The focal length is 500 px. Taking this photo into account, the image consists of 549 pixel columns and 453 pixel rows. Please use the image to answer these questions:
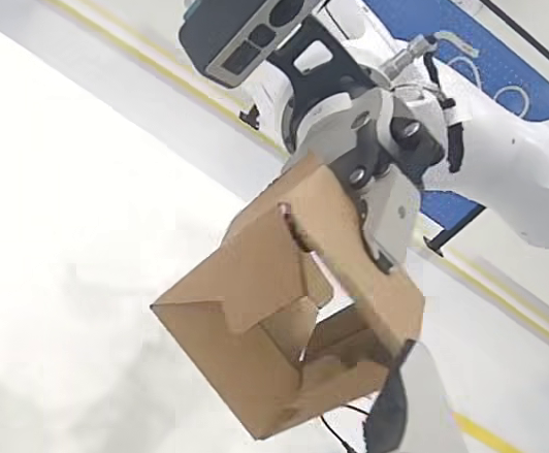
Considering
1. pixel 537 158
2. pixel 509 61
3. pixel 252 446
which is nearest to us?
pixel 252 446

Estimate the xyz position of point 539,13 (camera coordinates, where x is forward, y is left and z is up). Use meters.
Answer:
(5.205, -2.254, 1.814)

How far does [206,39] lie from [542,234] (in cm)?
39.3

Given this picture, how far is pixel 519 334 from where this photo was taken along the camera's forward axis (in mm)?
3327

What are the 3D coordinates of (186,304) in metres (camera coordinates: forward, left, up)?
(0.216, 0.038, -0.034)

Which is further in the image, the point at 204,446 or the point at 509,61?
the point at 509,61

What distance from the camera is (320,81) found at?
1.125 feet

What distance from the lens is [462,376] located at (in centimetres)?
239.1

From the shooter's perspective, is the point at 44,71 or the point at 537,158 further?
the point at 44,71

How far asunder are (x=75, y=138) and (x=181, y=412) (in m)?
0.347

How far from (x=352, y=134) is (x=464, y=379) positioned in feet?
7.767

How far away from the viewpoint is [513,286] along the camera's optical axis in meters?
3.823

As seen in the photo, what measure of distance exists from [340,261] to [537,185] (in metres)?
0.345

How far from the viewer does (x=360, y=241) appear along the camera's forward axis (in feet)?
0.769

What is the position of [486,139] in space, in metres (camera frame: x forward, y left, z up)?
(0.450, -0.162, 0.065)

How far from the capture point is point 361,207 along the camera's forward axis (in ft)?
0.843

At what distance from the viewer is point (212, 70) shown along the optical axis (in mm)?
267

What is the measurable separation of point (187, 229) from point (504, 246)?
3.529m

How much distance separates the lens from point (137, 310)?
0.413 m

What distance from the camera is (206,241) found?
0.576 meters

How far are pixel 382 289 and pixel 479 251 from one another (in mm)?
3764

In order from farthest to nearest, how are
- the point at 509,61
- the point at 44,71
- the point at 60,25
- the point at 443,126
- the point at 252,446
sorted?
the point at 509,61
the point at 60,25
the point at 44,71
the point at 252,446
the point at 443,126

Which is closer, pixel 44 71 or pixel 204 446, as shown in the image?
pixel 204 446
